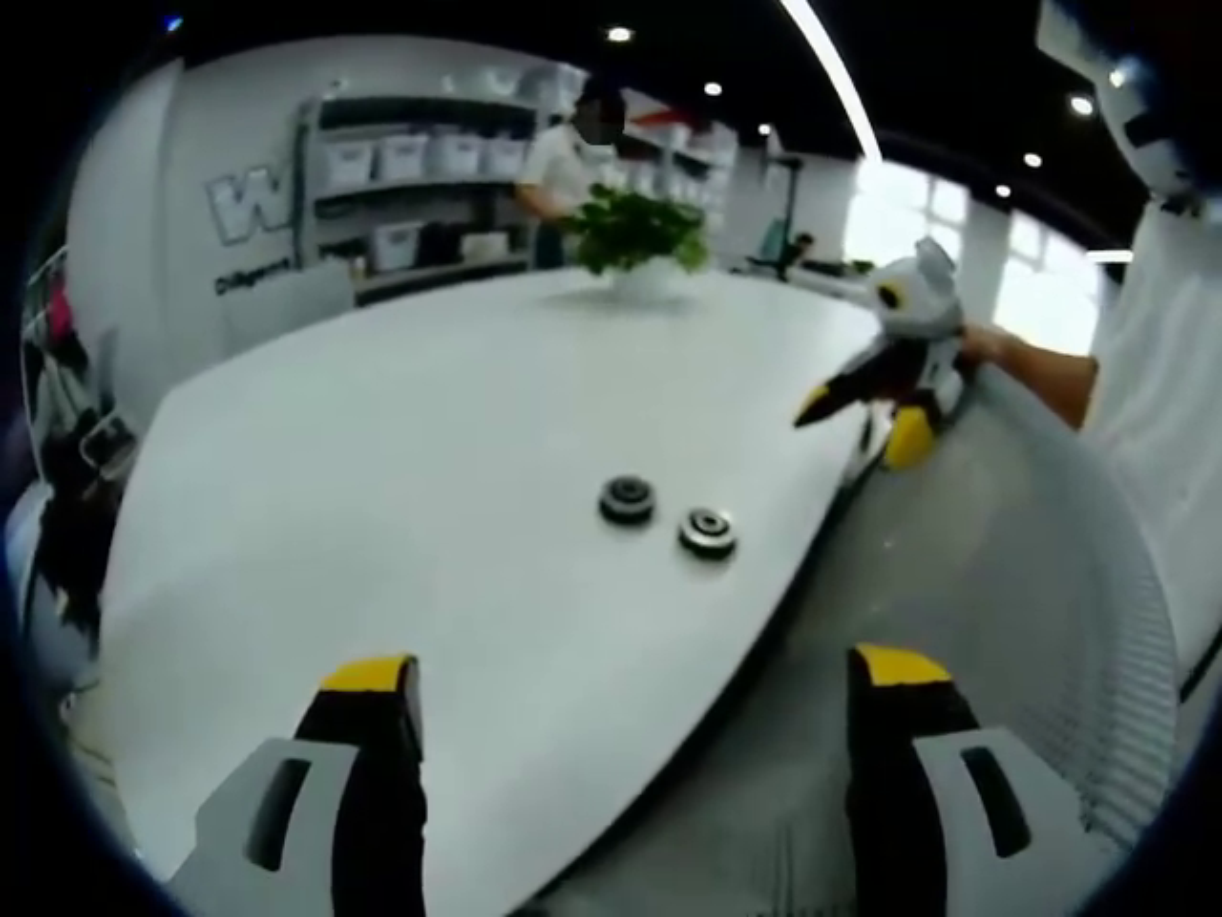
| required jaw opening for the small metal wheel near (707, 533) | 42 mm. |
